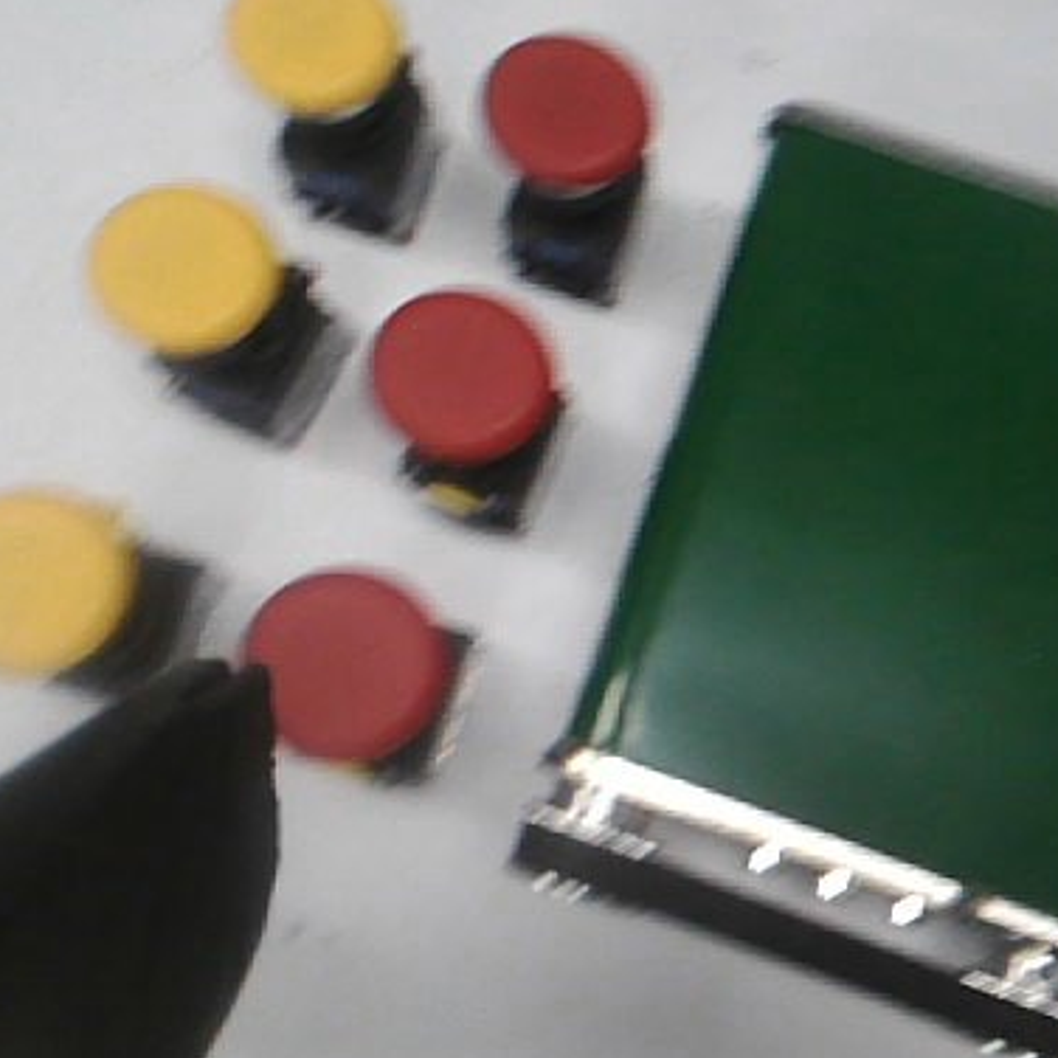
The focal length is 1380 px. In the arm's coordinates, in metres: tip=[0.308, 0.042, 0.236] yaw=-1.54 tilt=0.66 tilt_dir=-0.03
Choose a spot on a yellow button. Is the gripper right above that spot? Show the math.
Yellow button: pixel (313, 23)
Going straight down, the gripper lands at: (667, 844)
Gap right in the picture ~ -0.083 m
Gap up in the picture ~ 0.169 m
Picture right, in the arm's axes = (cos(yaw), sin(yaw)) = (cos(-1.54), sin(-1.54)) = (0.031, -1.000)
Picture up, in the arm's axes = (-sin(yaw), cos(yaw)) = (1.000, 0.031)
Move = gap right * picture right + gap up * picture up = -0.083 * (0.031, -1.000) + 0.169 * (1.000, 0.031) = (0.166, 0.088) m
New position = tip + move = (0.308, 0.042) + (0.166, 0.088) = (0.474, 0.130) m
Distance to move = sqrt(0.166**2 + 0.088**2) = 0.188 m
Lined up (within 0.02 m)? 0.188 >= 0.02, so no
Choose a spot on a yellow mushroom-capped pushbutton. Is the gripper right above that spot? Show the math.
Yellow mushroom-capped pushbutton: pixel (187, 268)
Going straight down, the gripper lands at: (667, 844)
Gap right in the picture ~ -0.103 m
Gap up in the picture ~ 0.111 m
Picture right, in the arm's axes = (cos(yaw), sin(yaw)) = (cos(-1.54), sin(-1.54)) = (0.031, -1.000)
Picture up, in the arm's axes = (-sin(yaw), cos(yaw)) = (1.000, 0.031)
Move = gap right * picture right + gap up * picture up = -0.103 * (0.031, -1.000) + 0.111 * (1.000, 0.031) = (0.108, 0.106) m
New position = tip + move = (0.308, 0.042) + (0.108, 0.106) = (0.416, 0.148) m
Distance to move = sqrt(0.108**2 + 0.106**2) = 0.151 m
Lined up (within 0.02 m)? 0.151 >= 0.02, so no
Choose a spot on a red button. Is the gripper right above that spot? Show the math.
Red button: pixel (569, 113)
Going straight down, the gripper lands at: (667, 844)
Gap right in the picture ~ -0.027 m
Gap up in the picture ~ 0.150 m
Picture right, in the arm's axes = (cos(yaw), sin(yaw)) = (cos(-1.54), sin(-1.54)) = (0.031, -1.000)
Picture up, in the arm's axes = (-sin(yaw), cos(yaw)) = (1.000, 0.031)
Move = gap right * picture right + gap up * picture up = -0.027 * (0.031, -1.000) + 0.150 * (1.000, 0.031) = (0.149, 0.032) m
New position = tip + move = (0.308, 0.042) + (0.149, 0.032) = (0.457, 0.074) m
Distance to move = sqrt(0.149**2 + 0.032**2) = 0.152 m
Lined up (within 0.02 m)? 0.152 >= 0.02, so no
